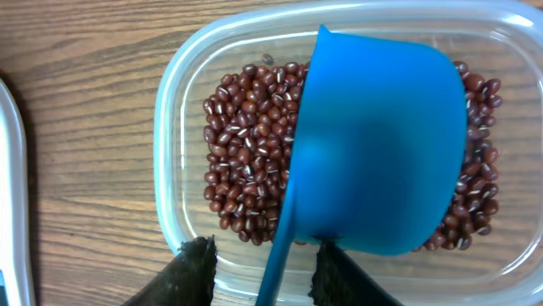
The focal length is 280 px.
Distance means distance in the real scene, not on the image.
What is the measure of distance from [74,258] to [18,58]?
16.1 cm

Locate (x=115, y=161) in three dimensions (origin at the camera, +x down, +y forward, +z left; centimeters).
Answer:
(0.7, 20.2, 11.3)

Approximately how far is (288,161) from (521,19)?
0.505 feet

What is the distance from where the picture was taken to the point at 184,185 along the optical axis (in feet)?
0.62

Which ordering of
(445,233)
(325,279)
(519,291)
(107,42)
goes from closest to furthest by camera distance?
(325,279) < (445,233) < (519,291) < (107,42)

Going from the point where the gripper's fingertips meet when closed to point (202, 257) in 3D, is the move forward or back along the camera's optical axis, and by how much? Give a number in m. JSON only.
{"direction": "back", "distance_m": 0.019}

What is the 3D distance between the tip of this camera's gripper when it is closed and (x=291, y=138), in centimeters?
5.7

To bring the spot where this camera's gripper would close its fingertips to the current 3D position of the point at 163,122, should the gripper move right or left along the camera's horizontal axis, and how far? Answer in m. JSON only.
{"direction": "left", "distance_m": 0.044}

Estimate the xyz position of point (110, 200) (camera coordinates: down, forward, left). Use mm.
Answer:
(36, 204, 118)

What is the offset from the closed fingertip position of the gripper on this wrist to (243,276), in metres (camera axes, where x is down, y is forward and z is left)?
(0.051, 0.094, 0.018)

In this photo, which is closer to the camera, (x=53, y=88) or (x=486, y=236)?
(x=486, y=236)

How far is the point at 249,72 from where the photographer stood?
0.14m

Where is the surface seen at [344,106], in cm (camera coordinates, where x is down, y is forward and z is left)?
(-1.5, 9.1, -2.5)

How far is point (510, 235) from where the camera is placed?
161 millimetres

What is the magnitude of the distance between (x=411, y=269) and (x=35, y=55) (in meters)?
0.31

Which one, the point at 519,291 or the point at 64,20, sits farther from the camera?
the point at 64,20

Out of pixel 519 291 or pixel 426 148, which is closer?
pixel 426 148

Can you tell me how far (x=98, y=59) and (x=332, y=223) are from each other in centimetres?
20.3

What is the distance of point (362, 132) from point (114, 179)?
7.32 inches

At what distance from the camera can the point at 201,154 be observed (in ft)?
0.61

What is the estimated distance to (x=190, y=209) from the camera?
190 mm

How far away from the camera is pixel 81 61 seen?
20.3 centimetres

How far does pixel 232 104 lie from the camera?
0.14 metres

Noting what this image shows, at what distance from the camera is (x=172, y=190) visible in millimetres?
118

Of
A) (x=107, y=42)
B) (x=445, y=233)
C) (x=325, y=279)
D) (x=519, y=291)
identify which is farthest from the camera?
(x=107, y=42)

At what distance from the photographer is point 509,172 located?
0.16 m

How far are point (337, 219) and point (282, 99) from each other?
0.225 feet
